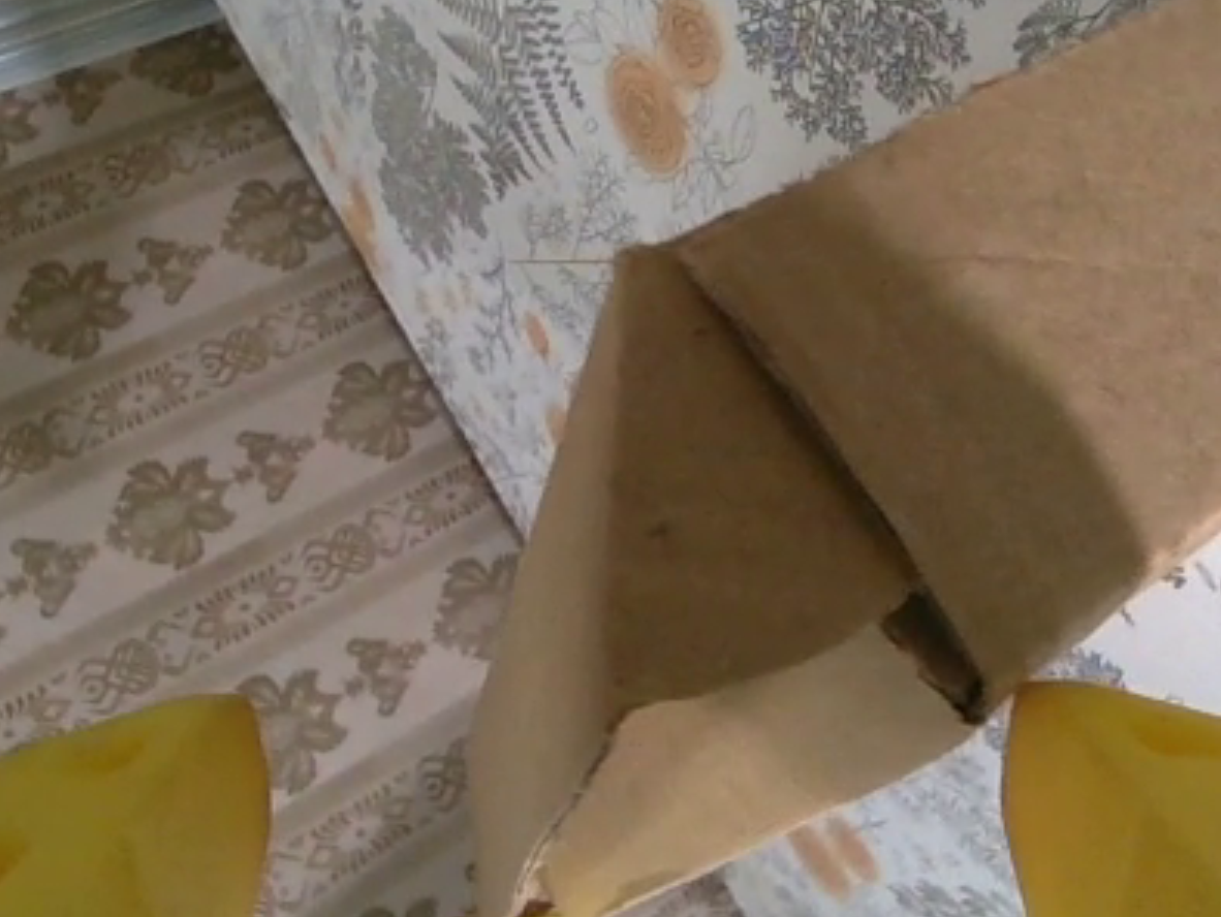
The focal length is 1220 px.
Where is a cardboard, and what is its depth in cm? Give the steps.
Location: (918, 407)
Endpoints: (911, 124), (1138, 586)
Apparent size = √((1138 - 911)² + (586 - 124)²) = 515 px
Physical size ≈ 4.5 cm
Depth = focal length · physical size / apparent size = 1220 · 4.5 / 515 = 10.7 cm
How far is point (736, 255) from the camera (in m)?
0.102
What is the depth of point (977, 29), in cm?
24.5
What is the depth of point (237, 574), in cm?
70.3
